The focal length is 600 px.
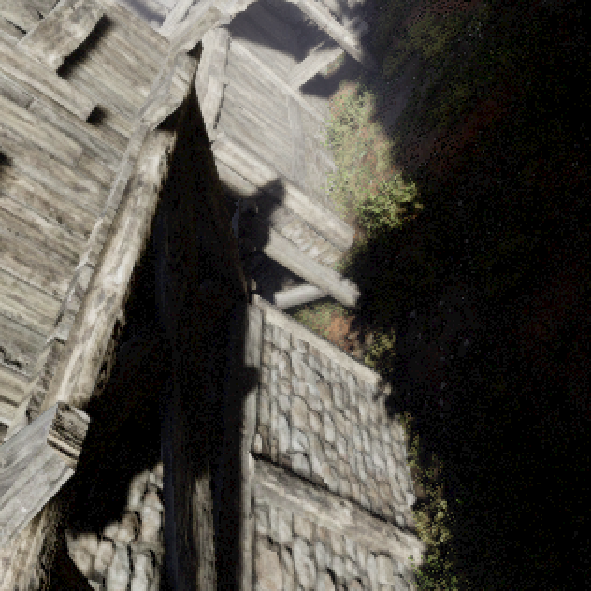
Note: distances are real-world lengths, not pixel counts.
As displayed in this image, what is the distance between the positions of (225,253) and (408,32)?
1041 cm

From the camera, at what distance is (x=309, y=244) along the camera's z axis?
13.2m

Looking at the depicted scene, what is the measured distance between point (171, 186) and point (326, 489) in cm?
387

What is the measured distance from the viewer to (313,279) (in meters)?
10.8

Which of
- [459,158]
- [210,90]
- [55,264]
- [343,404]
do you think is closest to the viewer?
[55,264]

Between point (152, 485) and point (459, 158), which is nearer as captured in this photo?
point (152, 485)

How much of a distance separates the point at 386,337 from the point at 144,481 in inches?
221

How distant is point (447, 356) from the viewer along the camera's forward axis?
8539 millimetres

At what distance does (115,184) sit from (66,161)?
0.32 metres

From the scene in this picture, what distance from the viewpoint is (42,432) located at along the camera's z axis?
2226 millimetres

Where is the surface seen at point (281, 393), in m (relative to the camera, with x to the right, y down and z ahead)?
(-0.17, 1.12, 7.56)

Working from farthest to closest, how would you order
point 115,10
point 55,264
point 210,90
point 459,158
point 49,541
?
point 210,90
point 459,158
point 115,10
point 55,264
point 49,541

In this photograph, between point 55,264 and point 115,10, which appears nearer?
point 55,264

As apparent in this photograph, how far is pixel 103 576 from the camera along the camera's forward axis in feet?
16.0

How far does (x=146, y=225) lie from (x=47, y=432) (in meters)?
1.77

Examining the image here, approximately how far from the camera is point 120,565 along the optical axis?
502 centimetres

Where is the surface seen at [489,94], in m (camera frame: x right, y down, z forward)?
(3.35, -3.50, 9.91)

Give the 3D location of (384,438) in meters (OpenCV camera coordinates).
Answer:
(1.22, 1.89, 8.69)

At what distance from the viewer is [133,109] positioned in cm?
454

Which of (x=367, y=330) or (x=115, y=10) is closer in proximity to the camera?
(x=115, y=10)

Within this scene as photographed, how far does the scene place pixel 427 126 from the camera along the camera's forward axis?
39.4 ft

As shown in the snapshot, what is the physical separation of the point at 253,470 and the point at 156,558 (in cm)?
134

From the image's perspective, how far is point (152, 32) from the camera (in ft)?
17.7
